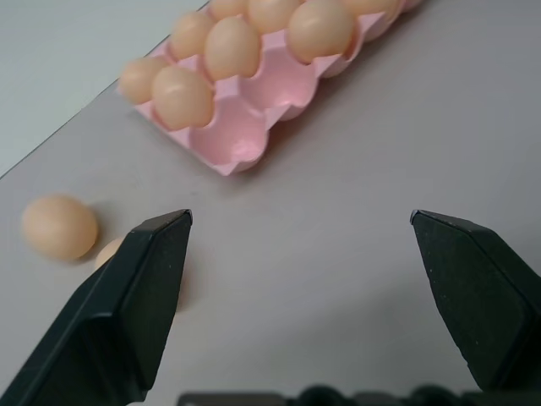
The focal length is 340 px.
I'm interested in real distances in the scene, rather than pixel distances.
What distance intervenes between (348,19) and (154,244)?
0.629ft

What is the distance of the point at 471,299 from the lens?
0.246ft

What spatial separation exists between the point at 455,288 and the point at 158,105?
19.1 centimetres

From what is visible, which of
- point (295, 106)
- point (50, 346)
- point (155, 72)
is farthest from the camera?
point (155, 72)

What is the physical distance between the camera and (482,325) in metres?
0.071

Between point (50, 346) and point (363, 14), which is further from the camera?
point (363, 14)

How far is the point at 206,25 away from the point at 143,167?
10.9cm

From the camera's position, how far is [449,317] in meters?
0.085

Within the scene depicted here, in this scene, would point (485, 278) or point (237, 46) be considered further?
point (237, 46)

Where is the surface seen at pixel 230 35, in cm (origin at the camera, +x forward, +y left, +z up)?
(20.9, 2.6, 10.7)

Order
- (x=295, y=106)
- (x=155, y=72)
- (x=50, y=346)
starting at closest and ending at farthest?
(x=50, y=346) → (x=295, y=106) → (x=155, y=72)

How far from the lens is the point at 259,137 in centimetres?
19.9

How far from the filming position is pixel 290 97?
0.216 meters

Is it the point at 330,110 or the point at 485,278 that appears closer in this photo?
the point at 485,278

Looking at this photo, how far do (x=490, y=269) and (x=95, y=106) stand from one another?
311 millimetres

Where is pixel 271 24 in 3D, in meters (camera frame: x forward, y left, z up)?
(0.220, 0.000, 0.120)

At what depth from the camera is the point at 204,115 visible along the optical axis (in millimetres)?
208

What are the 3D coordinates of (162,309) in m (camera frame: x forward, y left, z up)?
(0.076, 0.025, -0.024)

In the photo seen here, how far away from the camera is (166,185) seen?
0.222 metres

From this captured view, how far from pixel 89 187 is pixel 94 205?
0.74 inches

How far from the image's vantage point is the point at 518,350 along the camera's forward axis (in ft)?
0.201

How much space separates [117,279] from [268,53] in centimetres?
18.8

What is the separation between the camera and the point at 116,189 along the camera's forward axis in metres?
0.231
